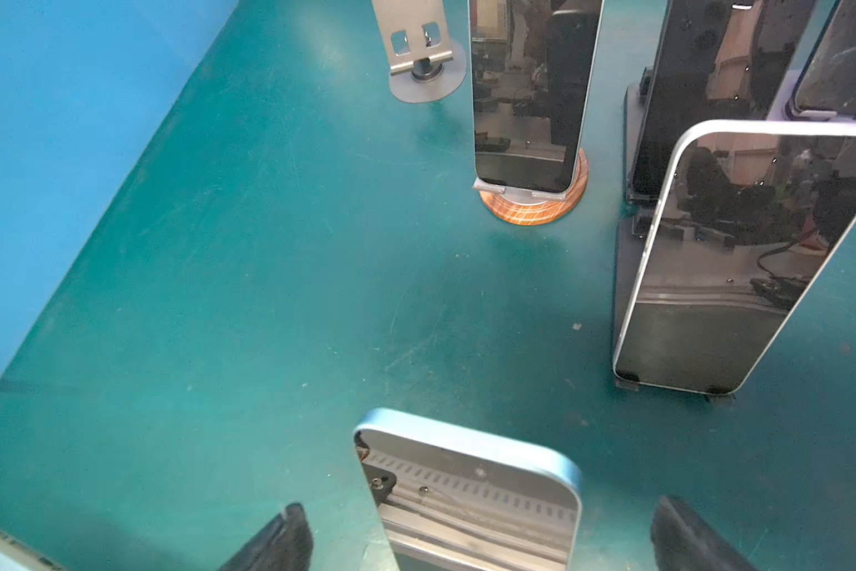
Q: Relative to my gripper, is the phone near (x=769, y=188) on the left or the right?
A: Confirmed: right.
Q: Please report the up or down distance, in the wrist camera image, between the gripper's pointing line and the phone near (x=769, y=188).
A: That's 2.4 in up, gripper frame.
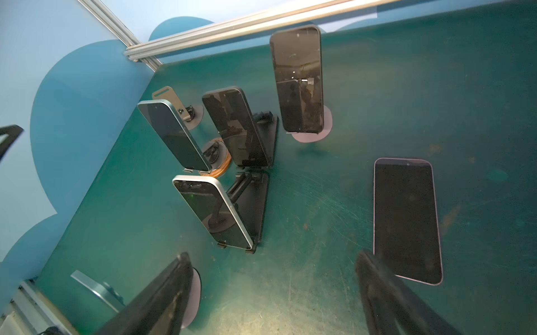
Q: Relative to my gripper, is the phone near (x=405, y=218) on the left or the right?
A: Confirmed: right.
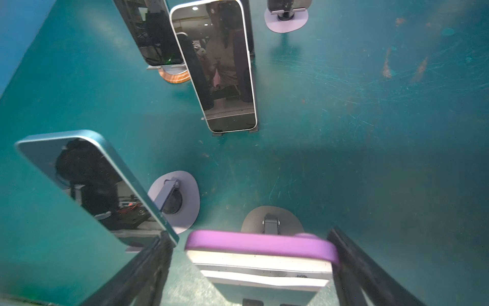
Q: Relative to my gripper, is the blue-edged phone near (x=77, y=158) on the left or the right?
A: Confirmed: left.
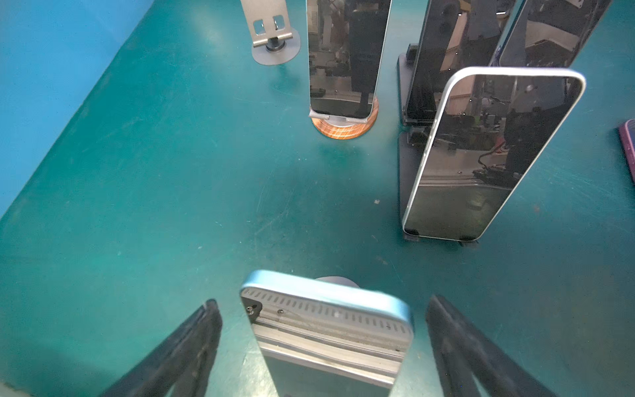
Q: Relative to my gripper, is the phone near (x=503, y=109) on the left or the right?
A: Confirmed: right.
